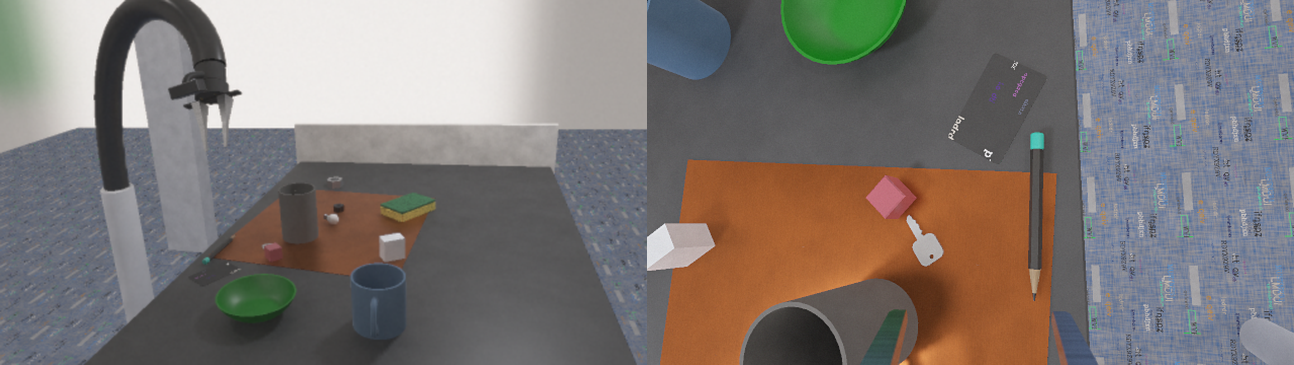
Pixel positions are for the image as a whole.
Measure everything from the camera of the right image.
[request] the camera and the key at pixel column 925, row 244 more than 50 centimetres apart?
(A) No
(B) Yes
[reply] A
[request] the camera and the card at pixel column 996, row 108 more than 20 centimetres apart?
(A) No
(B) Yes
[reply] B
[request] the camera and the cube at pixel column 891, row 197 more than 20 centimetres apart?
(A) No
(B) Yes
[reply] B
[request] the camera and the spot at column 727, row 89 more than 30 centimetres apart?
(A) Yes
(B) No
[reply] A
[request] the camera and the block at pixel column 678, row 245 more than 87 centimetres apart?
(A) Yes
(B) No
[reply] B
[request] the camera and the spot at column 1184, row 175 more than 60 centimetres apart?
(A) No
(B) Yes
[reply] B
